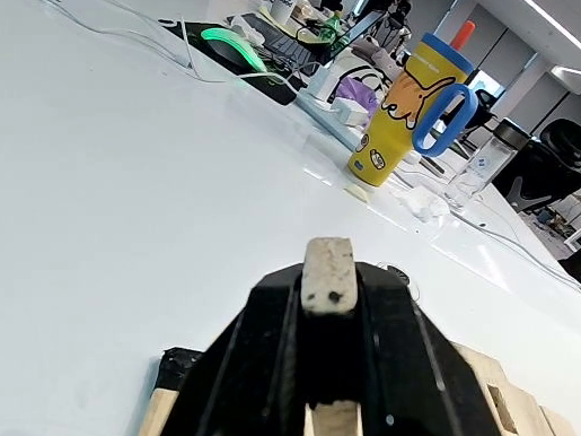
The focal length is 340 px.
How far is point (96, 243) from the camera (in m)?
0.195
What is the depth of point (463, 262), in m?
0.506
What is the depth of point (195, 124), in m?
0.367
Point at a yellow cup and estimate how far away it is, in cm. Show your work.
Location: (434, 75)
Edge pixels: (384, 99), (451, 141)
Span in pixels = sqrt((451 - 384)^2 + (141 - 99)^2) = 79 px
Actual span ≈ 11.4 cm
Depth = focal length * actual span / span in pixels = 340 * 11.4 / 79 = 49.1 cm
